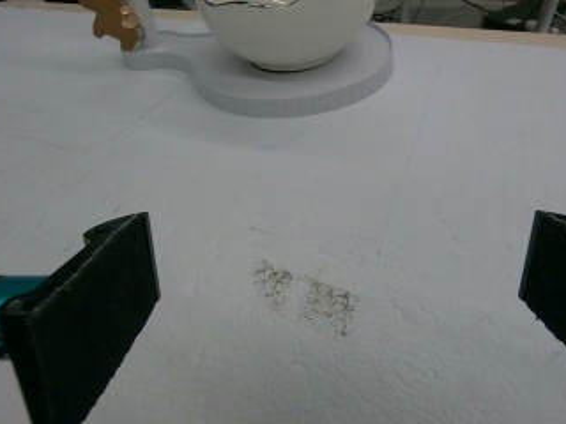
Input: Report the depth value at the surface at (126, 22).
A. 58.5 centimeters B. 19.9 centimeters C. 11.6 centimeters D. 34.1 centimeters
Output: D
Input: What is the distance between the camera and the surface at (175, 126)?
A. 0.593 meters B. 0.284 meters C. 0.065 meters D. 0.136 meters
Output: B
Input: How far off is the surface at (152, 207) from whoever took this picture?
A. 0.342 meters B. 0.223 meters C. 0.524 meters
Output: B
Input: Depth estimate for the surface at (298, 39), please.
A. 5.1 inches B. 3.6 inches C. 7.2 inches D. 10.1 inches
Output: D
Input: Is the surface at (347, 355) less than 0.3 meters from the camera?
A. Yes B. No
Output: A
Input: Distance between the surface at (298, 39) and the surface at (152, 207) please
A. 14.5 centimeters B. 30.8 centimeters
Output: A
